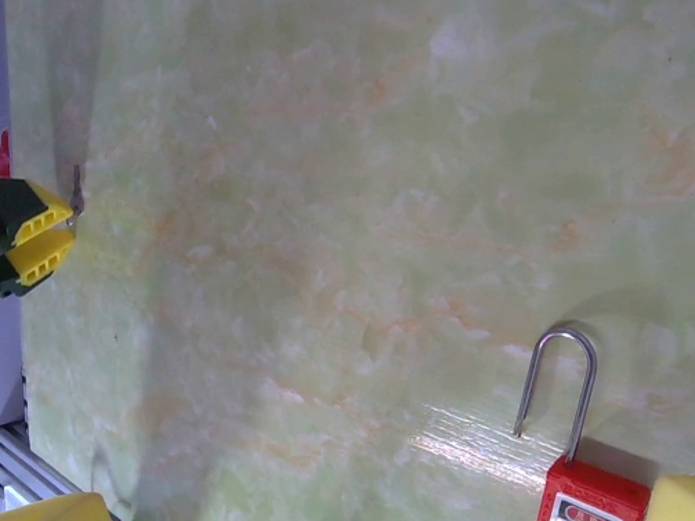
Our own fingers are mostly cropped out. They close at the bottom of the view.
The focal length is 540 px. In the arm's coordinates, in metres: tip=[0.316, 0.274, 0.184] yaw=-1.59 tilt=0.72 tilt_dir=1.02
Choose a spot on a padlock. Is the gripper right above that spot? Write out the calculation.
Padlock: pixel (592, 513)
Going straight down, the gripper lands at: (616, 350)
Offset right in the picture ≈ -0.005 m
Offset up in the picture ≈ -0.065 m
Picture right, in the arm's axes = (cos(yaw), sin(yaw)) = (cos(-1.59), sin(-1.59)) = (-0.019, -1.000)
Picture up, in the arm's axes = (-sin(yaw), cos(yaw)) = (1.000, -0.019)
Move = offset right * picture right + offset up * picture up = -0.005 * (-0.019, -1.000) + (-0.065) * (1.000, -0.019) = (-0.065, 0.006) m
Target = tip + move = (0.316, 0.274) + (-0.065, 0.006) = (0.251, 0.280) m
Distance to move = sqrt((-0.065)^2 + 0.006^2) = 0.065 m
Lined up (within 0.02 m)? 0.065 >= 0.02, so no
